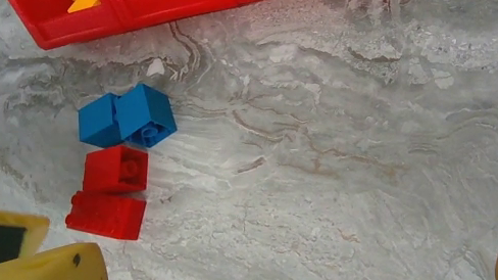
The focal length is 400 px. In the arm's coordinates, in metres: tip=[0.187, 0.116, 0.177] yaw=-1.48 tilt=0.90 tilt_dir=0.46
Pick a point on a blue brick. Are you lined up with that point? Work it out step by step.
Blue brick: pixel (145, 118)
Going straight down, the gripper lands at: (417, 263)
Error right in the picture ≈ -0.191 m
Error up in the picture ≈ 0.111 m
Picture right, in the arm's axes = (cos(yaw), sin(yaw)) = (cos(-1.48), sin(-1.48)) = (0.091, -0.996)
Picture up, in the arm's axes = (-sin(yaw), cos(yaw)) = (0.996, 0.091)
Move = error right × picture right + error up × picture up = -0.191 × (0.091, -0.996) + 0.111 × (0.996, 0.091) = (0.093, 0.200) m
Goal = tip + move = (0.187, 0.116) + (0.093, 0.200) = (0.280, 0.316) m
Length of the move = √(0.093² + 0.200²) = 0.221 m
Lined up (within 0.02 m)? 0.221 ≥ 0.02, so no
